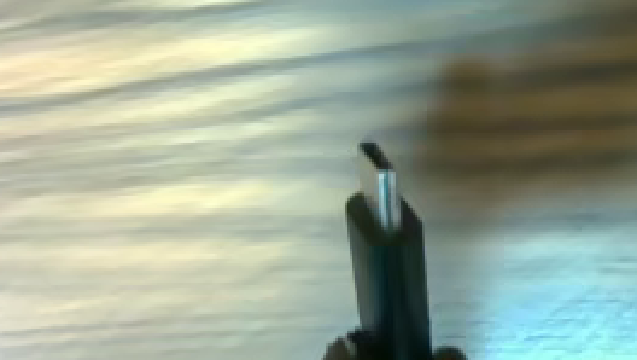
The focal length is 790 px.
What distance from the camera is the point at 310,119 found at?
0.124 meters

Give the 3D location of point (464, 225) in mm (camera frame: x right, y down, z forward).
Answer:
(23, 7, 121)

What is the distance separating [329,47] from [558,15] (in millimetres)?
34

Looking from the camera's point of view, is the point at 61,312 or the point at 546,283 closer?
the point at 546,283

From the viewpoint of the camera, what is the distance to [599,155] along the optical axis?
0.110 m

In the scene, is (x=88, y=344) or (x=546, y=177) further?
(x=88, y=344)

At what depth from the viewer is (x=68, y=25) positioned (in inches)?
5.18

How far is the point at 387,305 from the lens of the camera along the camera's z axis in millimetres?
93

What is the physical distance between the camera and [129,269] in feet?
0.478

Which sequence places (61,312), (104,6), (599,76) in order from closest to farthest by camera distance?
(599,76) → (104,6) → (61,312)

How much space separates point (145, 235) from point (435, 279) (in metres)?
0.051

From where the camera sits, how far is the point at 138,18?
12.7cm

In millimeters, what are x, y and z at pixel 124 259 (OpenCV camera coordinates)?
(-33, 14, 145)

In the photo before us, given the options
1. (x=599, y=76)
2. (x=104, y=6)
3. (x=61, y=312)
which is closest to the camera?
(x=599, y=76)

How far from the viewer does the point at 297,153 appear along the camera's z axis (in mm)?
126

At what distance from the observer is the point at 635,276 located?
115mm

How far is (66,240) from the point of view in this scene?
0.485 ft

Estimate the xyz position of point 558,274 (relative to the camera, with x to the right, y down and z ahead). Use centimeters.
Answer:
(3.7, 1.4, 11.9)

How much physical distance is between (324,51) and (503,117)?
2.9cm

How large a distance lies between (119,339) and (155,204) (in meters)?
0.029

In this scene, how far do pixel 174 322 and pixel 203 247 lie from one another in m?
0.017
